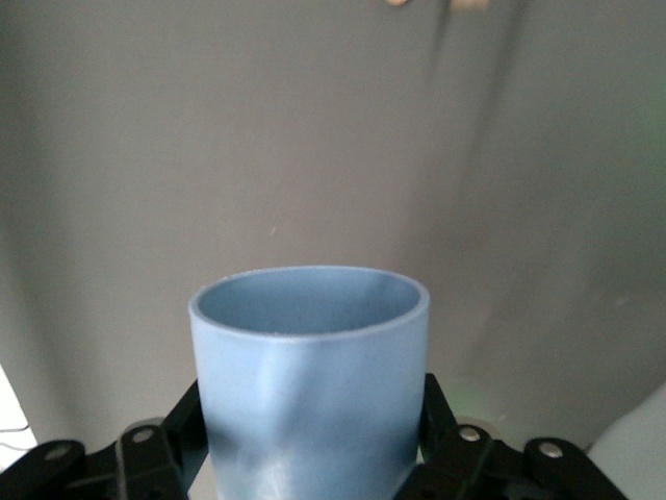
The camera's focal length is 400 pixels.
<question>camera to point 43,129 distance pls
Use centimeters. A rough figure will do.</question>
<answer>49 cm</answer>
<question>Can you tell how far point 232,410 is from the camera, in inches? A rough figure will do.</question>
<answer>4 in</answer>
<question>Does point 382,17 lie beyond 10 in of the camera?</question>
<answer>yes</answer>
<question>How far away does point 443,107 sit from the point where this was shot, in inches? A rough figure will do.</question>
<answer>18 in</answer>
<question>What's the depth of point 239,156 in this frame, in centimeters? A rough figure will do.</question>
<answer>49 cm</answer>
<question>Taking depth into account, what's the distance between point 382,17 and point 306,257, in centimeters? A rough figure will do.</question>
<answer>32 cm</answer>
